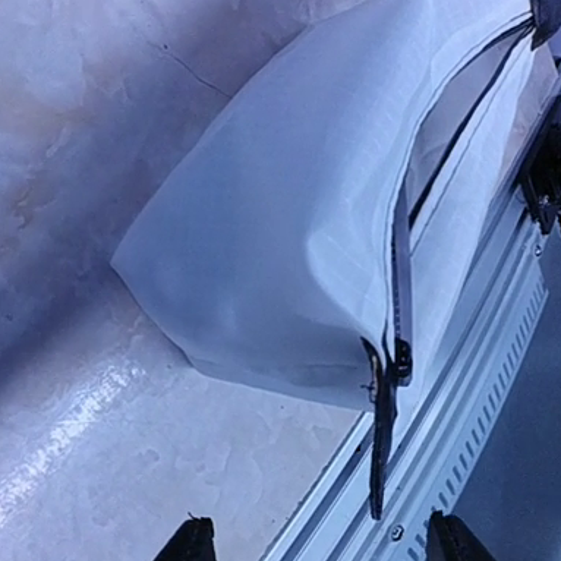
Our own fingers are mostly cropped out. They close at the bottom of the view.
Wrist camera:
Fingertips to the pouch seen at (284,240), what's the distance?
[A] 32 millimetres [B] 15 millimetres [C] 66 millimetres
[C]

